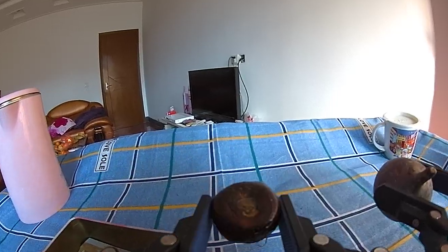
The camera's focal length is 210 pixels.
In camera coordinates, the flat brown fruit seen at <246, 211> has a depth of 10.2 cm.
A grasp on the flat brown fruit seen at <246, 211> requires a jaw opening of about 3.5 cm.
